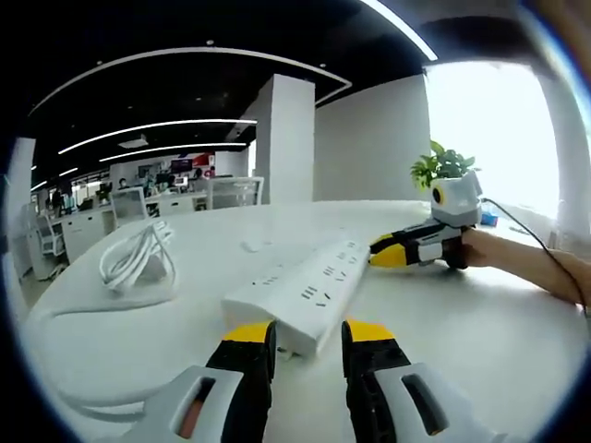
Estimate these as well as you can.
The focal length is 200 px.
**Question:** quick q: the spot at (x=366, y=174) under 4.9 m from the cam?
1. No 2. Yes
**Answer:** 2

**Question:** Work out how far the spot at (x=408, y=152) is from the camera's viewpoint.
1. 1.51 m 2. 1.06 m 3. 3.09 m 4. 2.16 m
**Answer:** 4

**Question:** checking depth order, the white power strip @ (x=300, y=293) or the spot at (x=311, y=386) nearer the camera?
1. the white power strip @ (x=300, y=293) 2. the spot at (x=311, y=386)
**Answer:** 2

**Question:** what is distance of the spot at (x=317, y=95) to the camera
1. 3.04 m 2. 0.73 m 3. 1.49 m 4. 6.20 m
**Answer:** 1

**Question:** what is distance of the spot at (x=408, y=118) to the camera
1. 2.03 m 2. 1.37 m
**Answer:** 1

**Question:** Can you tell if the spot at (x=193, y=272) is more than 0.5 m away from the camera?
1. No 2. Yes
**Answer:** 1

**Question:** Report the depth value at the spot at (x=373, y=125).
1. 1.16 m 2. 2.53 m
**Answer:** 2

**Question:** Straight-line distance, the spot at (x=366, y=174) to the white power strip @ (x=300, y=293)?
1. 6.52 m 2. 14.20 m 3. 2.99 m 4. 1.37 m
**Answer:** 3

